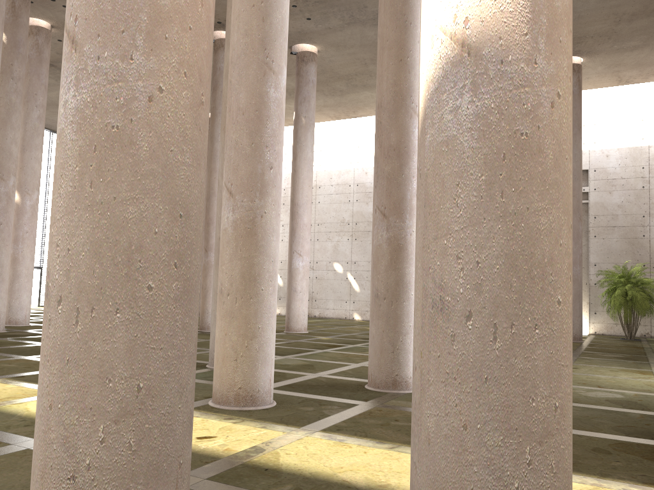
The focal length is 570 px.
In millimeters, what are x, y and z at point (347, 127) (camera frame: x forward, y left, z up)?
(31523, -1155, 6558)

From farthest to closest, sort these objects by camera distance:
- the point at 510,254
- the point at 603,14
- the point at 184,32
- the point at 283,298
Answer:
the point at 283,298
the point at 603,14
the point at 184,32
the point at 510,254

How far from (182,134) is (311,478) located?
305 cm

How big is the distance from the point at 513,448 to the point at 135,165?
2.23m

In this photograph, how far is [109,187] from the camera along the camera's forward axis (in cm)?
277

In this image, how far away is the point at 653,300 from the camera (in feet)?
72.6

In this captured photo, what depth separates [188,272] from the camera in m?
2.99

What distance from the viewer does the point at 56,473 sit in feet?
8.79

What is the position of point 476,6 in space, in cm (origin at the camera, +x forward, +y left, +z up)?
(277, -73, 117)

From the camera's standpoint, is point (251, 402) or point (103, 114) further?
point (251, 402)

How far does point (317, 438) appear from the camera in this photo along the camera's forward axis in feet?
19.2

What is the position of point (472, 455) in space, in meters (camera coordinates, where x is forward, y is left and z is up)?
(2.59, -0.66, -0.96)

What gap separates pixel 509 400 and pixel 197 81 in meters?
2.26

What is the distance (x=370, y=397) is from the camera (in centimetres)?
823

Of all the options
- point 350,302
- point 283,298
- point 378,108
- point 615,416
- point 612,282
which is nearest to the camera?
point 615,416

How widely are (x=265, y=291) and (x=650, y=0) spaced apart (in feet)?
53.3

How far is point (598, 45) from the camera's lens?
20026mm

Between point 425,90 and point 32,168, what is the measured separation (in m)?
19.4

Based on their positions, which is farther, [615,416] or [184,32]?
[615,416]

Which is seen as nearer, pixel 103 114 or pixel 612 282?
pixel 103 114

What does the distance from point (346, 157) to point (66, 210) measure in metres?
28.9

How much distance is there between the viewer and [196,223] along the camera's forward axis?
10.0 ft

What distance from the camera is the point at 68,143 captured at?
2845 millimetres
